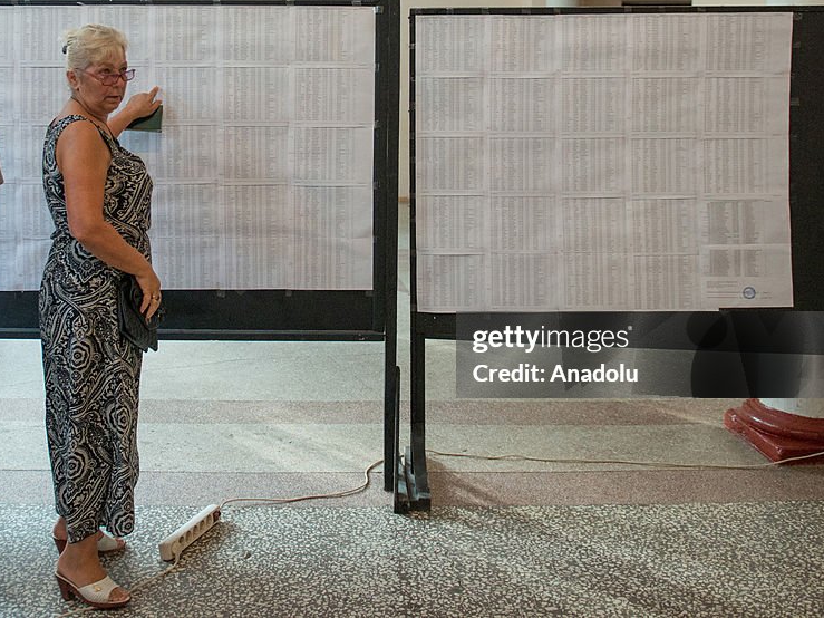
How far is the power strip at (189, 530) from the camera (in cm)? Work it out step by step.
Edge pixels: (161, 559), (219, 505)
Real size ≈ 21.0 cm
Size in pixels = sqrt((219 - 161)^2 + (559 - 505)^2) = 79 px
Focal length ≈ 980 px
Distance from the camera = focal length * real size / size in pixels = 980 * 21.0 / 79 = 260.5 cm
